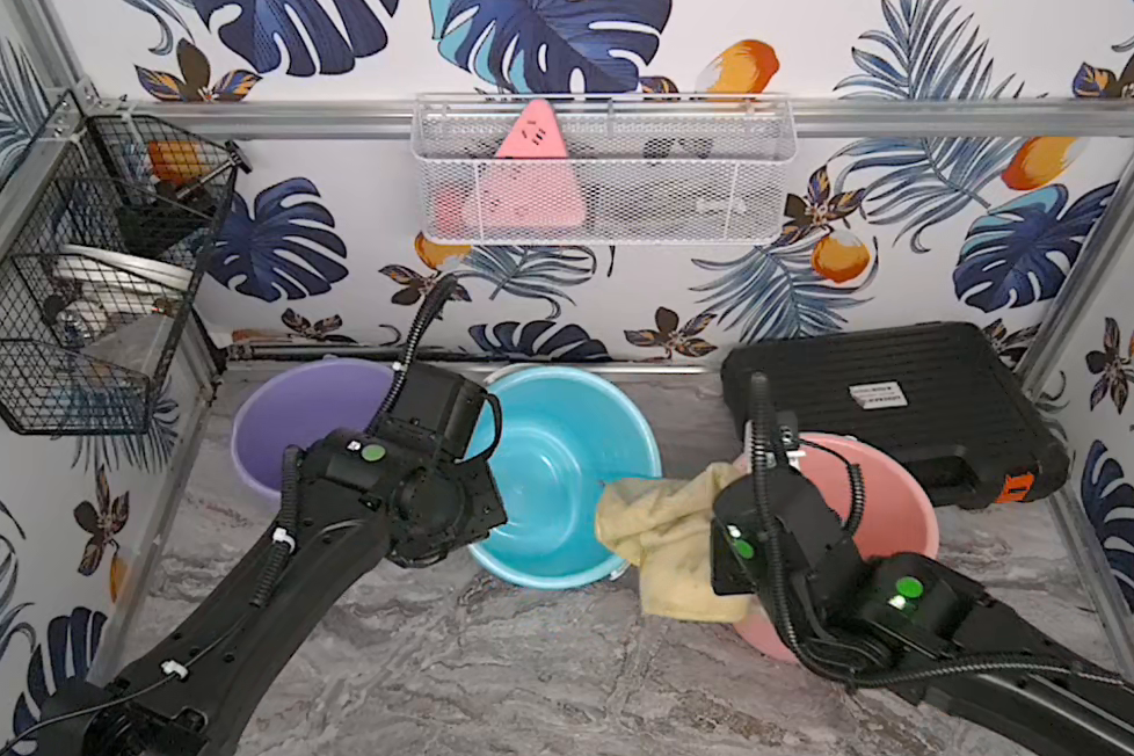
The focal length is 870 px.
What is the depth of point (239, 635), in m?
0.48
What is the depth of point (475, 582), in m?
1.02
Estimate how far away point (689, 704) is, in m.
0.93
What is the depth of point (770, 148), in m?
0.97
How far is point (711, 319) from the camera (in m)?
1.21
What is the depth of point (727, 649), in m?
0.97
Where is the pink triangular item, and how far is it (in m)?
(535, 193), 0.890 m
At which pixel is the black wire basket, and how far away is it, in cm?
(62, 311), 85.0 cm
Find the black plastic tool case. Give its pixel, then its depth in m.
(945, 392), 1.119 m
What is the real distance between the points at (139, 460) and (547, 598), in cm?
56.5
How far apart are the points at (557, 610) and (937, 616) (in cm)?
53.4
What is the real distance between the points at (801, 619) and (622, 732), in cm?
41.7
